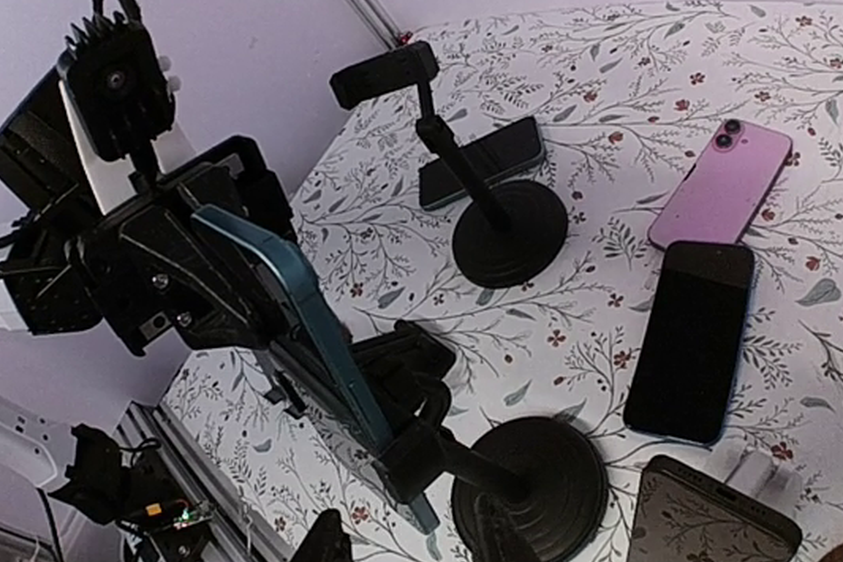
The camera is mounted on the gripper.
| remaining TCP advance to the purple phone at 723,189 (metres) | 0.298 |
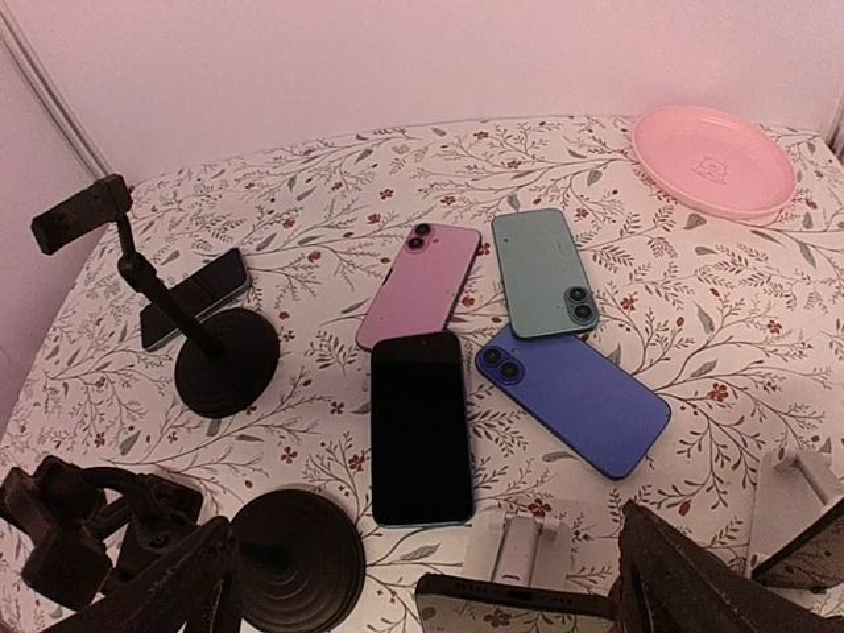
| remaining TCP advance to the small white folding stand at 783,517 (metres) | 0.074 |
